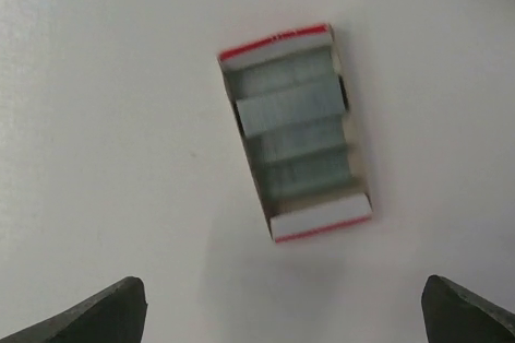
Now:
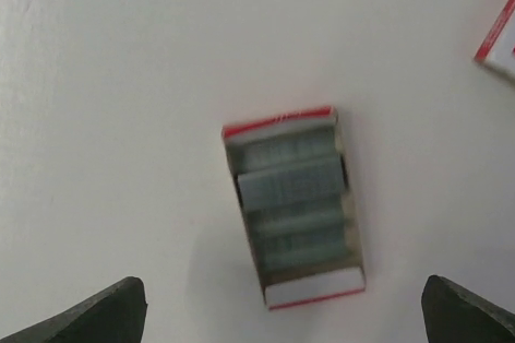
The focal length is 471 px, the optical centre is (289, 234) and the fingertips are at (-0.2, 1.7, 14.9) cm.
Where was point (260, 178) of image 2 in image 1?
[259, 104]
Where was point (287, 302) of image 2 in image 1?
[293, 233]
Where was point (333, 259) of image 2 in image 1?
[338, 187]
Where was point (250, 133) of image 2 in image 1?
[246, 56]
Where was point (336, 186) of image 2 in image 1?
[336, 110]
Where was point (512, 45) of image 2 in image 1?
out of view
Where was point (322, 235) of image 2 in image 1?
[325, 162]
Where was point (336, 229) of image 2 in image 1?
[339, 156]
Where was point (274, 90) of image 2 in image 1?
[269, 11]
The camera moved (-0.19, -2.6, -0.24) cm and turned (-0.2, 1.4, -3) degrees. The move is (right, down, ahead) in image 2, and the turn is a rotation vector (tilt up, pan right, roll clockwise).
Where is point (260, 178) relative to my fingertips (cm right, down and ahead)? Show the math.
Same point in image 1: (259, 104)
Lens distortion: small
Corrected for the turn = (259, 104) rotated by (0.2, -1.4, 3) degrees = (254, 100)
Parallax in y = 100 - 178 = -78 px
Pixels from centre = 100 - 234 = -134 px
Depth = (focal length * move down - pixels from centre * move ahead) / parallax = (471 * (-2.6) - (-134) * (-0.24)) / (-78) = (-1224.6 - 32.16) / (-78) = -1256.76 / (-78) = 16.1 cm
Right of the camera = (x - centre x) * depth / focal length = (260 - 289) * 16.1 / 471 = -1.0 cm
Down from the camera = (y - centre y) * depth / focal length = (178 - 234) * 16.1 / 471 = -1.9 cm
Offset = (right, down, depth) - fingertips = (-1.0, -1.9, 16.1) - (-0.2, 1.7, 14.9) = (-0.8, -3.6, 1.2) cm
Between the fingers? no
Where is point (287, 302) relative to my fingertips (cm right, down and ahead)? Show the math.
Same point in image 1: (293, 233)
Lens distortion: small
Corrected for the turn = (293, 233) rotated by (0.2, -1.4, 3) degrees = (282, 231)
Parallax in y = 231 - 302 = -71 px
Pixels from centre = 231 - 234 = -3 px
Depth = (focal length * move down - pixels from centre * move ahead) / parallax = (471 * (-2.6) - (-3) * (-0.24)) / (-71) = (-1224.6 - 0.72) / (-71) = -1225.32 / (-71) = 17.3 cm
Right of the camera = (x - centre x) * depth / focal length = (287 - 289) * 17.3 / 471 = -0.1 cm
Down from the camera = (y - centre y) * depth / focal length = (302 - 234) * 17.3 / 471 = 2.5 cm
Offset = (right, down, depth) - fingertips = (-0.1, 2.5, 17.3) - (-0.2, 1.7, 14.9) = (0.1, 0.8, 2.4) cm
Between the fingers? no
